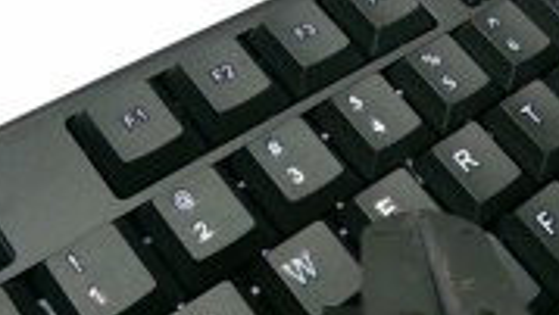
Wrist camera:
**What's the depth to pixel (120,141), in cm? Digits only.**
12

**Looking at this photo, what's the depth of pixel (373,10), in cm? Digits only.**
14

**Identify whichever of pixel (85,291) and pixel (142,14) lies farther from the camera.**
pixel (142,14)

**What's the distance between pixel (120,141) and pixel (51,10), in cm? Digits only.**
6

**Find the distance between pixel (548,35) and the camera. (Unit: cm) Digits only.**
15

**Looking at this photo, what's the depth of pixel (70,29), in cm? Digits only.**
16

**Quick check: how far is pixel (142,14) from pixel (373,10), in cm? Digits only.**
6

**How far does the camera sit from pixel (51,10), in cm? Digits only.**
17

